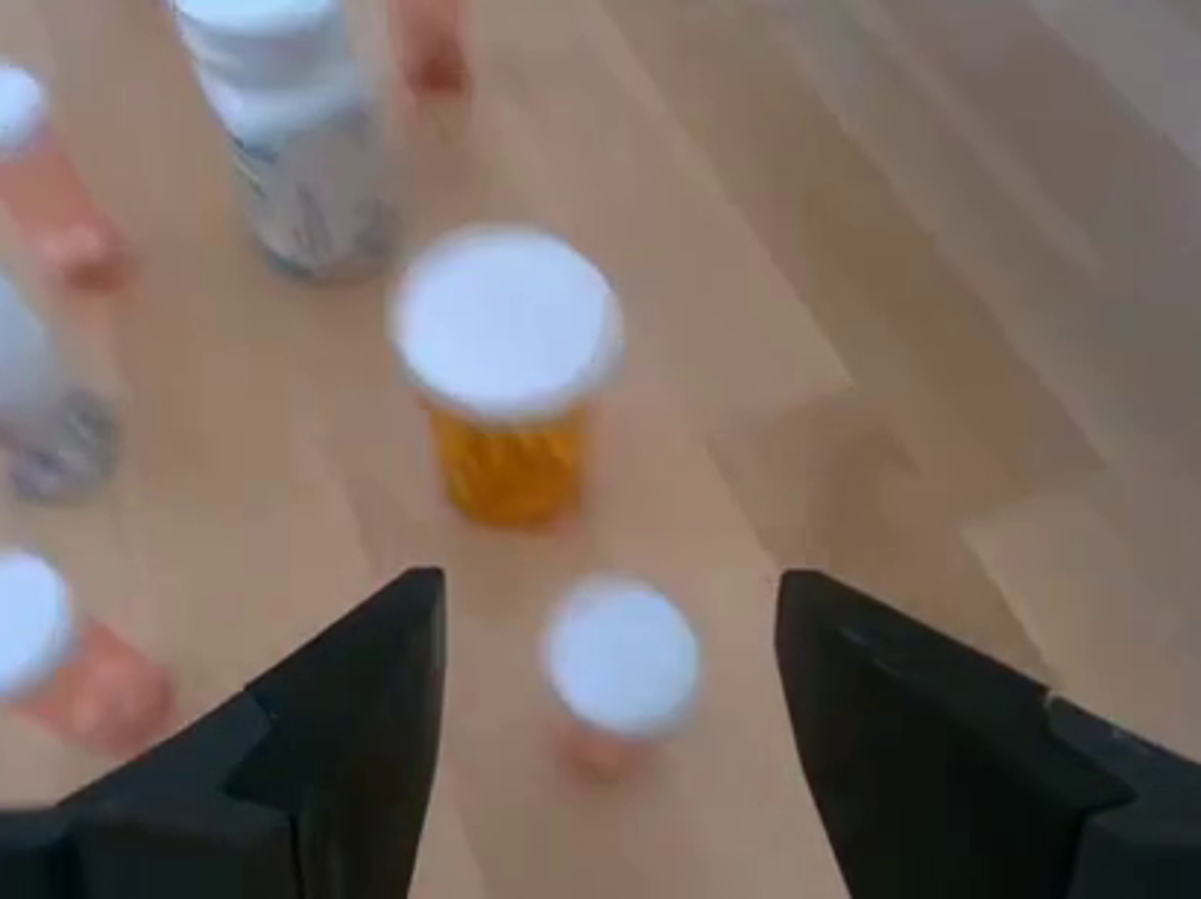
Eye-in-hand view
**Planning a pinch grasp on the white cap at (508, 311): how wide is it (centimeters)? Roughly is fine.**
5 cm

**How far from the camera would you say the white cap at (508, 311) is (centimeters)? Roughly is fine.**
20 cm

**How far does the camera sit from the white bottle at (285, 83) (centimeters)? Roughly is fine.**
23 cm

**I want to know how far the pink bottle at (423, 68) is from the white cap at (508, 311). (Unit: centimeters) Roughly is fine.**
16 cm

